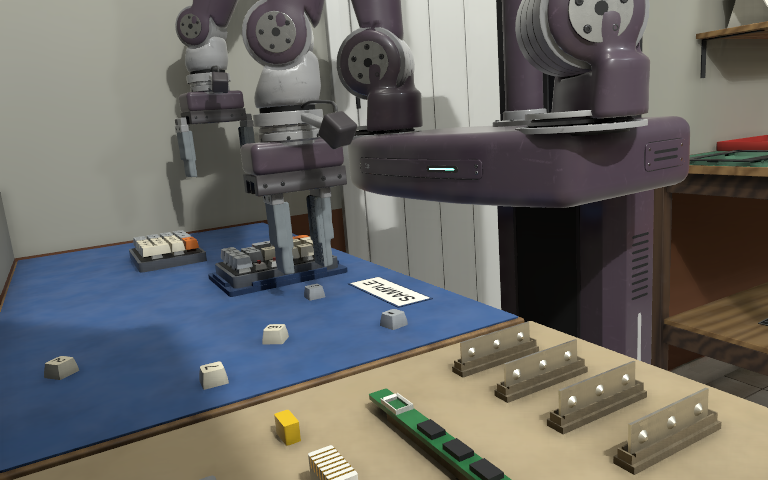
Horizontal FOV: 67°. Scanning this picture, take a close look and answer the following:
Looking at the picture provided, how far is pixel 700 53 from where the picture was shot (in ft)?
5.74

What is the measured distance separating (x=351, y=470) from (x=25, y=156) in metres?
0.91

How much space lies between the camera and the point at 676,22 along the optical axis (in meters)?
1.68

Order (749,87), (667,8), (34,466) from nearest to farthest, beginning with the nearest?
(34,466)
(667,8)
(749,87)

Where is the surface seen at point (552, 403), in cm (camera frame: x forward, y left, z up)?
(34.8, -10.2, -9.9)

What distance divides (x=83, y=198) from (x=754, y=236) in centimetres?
211.3

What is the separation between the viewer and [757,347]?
1.49 meters

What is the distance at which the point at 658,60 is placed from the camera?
166.2cm

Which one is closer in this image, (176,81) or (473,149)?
(473,149)

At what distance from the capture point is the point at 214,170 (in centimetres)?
109.0

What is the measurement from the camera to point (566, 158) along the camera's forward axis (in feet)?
1.83

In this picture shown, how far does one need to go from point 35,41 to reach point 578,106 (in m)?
0.85

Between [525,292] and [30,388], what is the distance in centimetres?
69.9

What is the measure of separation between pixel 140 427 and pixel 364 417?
140 mm

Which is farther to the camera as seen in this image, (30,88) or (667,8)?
(667,8)

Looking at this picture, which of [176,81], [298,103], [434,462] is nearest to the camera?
[434,462]

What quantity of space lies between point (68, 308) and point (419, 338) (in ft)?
1.35

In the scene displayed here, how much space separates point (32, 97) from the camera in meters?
0.93

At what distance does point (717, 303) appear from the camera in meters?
1.81

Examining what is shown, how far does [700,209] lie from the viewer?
1.86 metres

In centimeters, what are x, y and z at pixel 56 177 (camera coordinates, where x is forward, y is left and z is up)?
(96.4, 54.9, 10.5)

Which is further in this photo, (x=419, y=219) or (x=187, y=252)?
(x=419, y=219)

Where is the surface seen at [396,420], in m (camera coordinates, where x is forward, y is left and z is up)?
(0.328, -0.007, -0.103)
